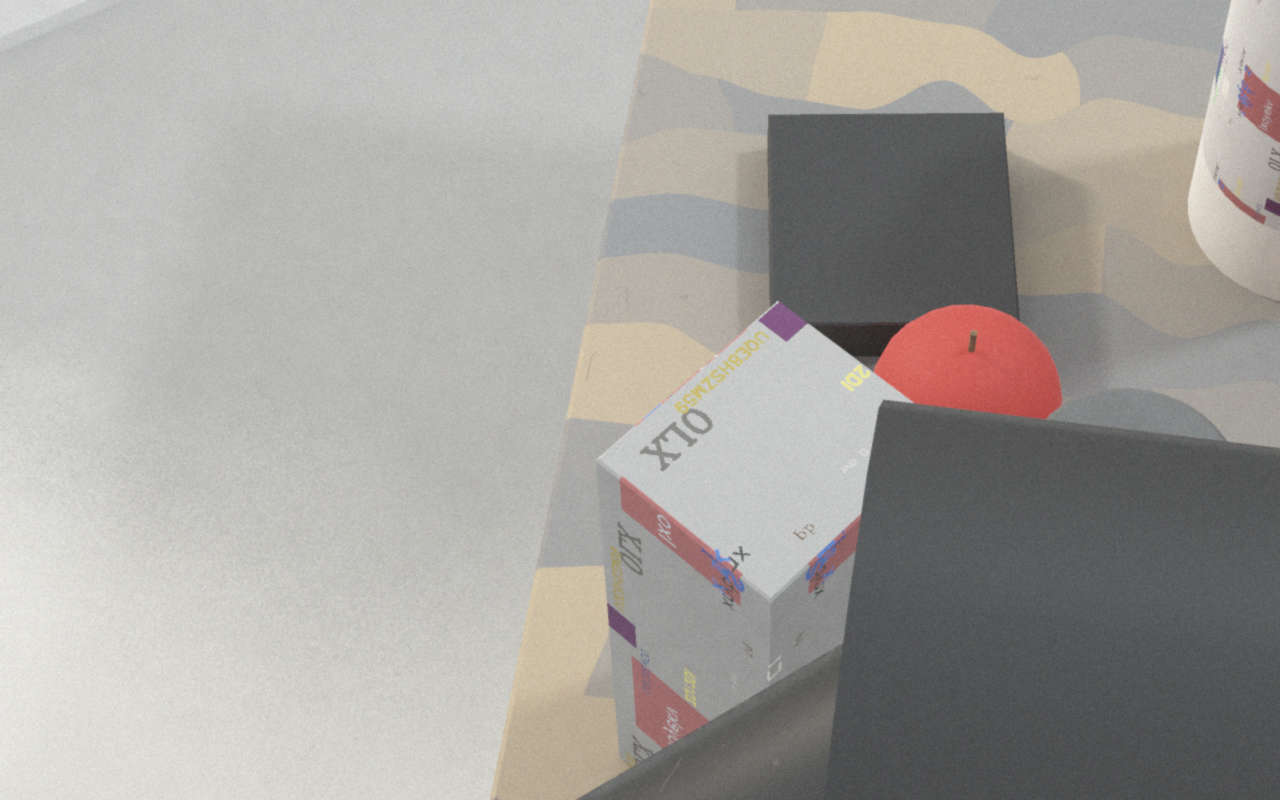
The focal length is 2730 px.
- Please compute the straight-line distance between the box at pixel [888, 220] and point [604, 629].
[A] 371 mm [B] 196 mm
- [B]
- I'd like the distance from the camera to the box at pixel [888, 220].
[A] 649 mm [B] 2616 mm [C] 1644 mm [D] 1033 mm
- [D]
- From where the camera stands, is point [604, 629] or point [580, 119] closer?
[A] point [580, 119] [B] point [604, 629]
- [B]
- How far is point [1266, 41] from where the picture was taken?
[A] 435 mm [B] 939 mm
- [B]
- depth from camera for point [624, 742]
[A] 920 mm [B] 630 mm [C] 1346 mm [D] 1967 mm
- [A]
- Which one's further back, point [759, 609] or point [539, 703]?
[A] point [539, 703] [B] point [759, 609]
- [A]
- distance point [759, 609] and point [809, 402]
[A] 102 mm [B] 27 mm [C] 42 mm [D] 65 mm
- [D]
